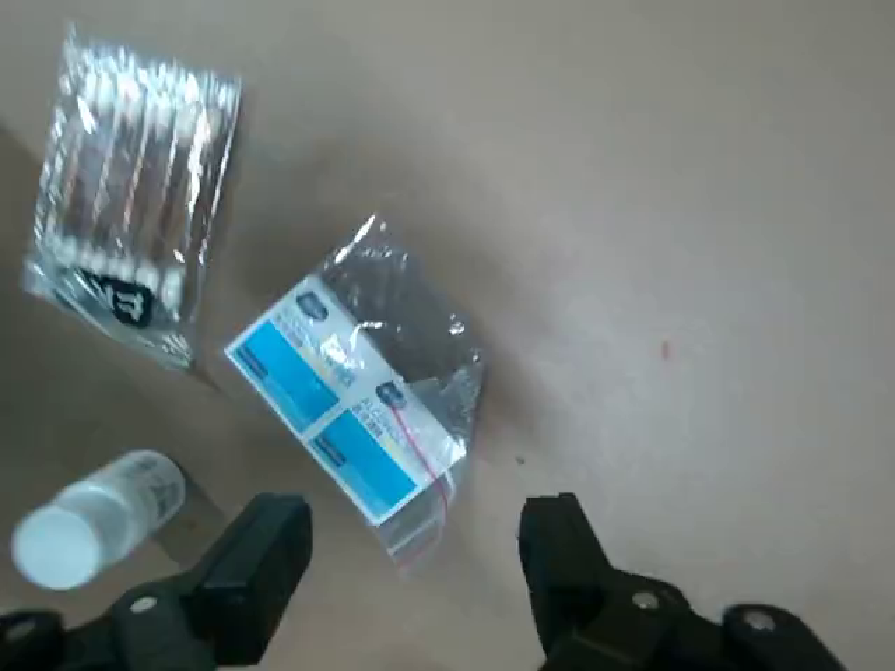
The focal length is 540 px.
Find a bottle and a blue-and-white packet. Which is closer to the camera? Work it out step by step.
Bottle: pixel (91, 520), depth ≈ 19.4 cm
Blue-and-white packet: pixel (368, 397), depth ≈ 24.6 cm
Comparison: 19.4 < 24.6
Closer: bottle
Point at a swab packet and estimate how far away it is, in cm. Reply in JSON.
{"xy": [132, 189], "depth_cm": 23.5}
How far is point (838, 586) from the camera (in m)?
0.26
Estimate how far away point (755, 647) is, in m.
0.08
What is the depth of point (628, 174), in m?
0.23
